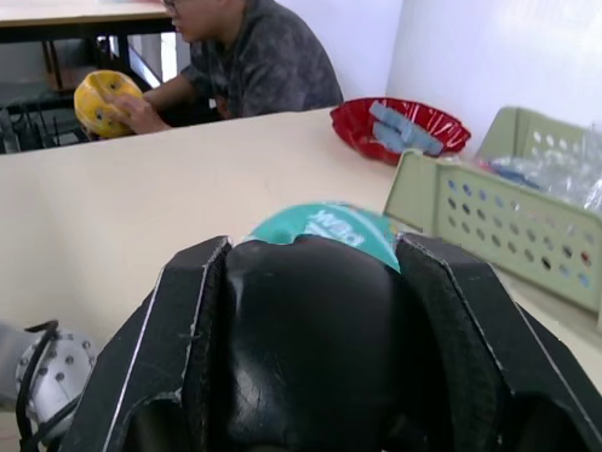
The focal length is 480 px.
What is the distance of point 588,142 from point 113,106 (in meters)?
1.072

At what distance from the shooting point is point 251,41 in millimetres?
1164

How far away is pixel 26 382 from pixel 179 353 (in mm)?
308

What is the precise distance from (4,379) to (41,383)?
3.0 centimetres

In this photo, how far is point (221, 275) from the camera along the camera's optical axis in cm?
8.3

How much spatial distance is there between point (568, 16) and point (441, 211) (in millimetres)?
447

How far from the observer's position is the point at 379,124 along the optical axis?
887 millimetres

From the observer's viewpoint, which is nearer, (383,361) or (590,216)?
(383,361)

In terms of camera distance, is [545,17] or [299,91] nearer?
[545,17]

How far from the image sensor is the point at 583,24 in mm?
755

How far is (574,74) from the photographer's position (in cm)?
77.6

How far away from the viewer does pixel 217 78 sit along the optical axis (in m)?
1.425

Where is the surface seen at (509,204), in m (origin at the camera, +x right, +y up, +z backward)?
(0.230, 0.024, -0.534)

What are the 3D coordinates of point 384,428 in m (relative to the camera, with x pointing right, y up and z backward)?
(0.012, -0.029, -0.067)

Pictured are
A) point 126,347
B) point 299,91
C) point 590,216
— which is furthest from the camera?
point 299,91

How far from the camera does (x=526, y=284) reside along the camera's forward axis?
1.838ft

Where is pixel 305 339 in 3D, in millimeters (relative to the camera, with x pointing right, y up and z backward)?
(1, -17, -72)

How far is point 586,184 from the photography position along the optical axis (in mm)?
571

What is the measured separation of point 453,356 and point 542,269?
0.524 metres

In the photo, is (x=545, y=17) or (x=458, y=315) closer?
(x=458, y=315)

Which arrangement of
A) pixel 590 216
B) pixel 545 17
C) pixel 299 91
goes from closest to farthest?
pixel 590 216 < pixel 545 17 < pixel 299 91

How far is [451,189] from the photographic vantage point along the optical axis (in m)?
0.571
